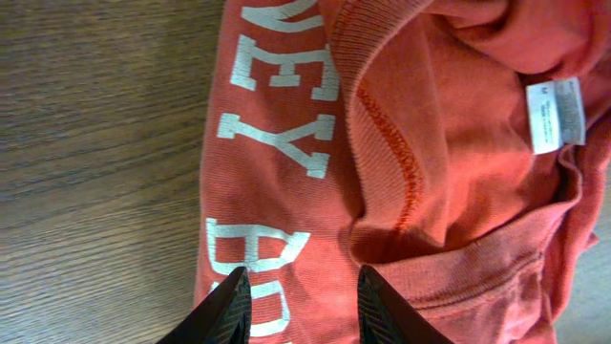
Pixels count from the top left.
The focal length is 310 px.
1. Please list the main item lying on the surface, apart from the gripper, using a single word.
Garment
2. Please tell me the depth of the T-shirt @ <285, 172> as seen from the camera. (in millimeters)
109mm.
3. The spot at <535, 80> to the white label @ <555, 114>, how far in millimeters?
20mm.
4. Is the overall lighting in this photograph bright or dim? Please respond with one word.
Dim
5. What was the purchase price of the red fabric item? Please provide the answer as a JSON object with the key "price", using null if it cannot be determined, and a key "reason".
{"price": null, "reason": "The purchase price cannot be determined from the photograph."}
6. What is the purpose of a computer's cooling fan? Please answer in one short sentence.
It moves air to carry heat away from the computer's components.
